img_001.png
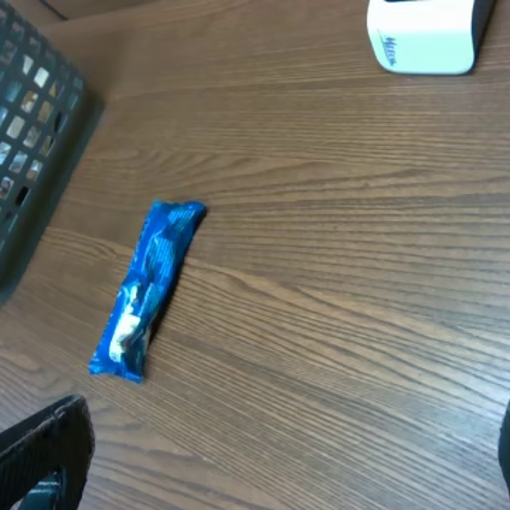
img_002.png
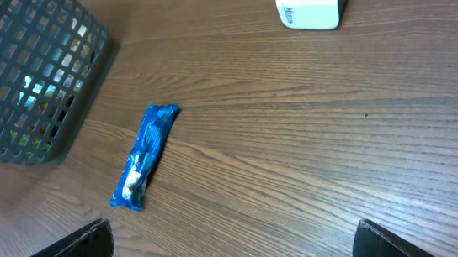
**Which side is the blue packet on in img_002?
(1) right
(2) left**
2

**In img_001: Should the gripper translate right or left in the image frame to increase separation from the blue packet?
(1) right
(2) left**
1

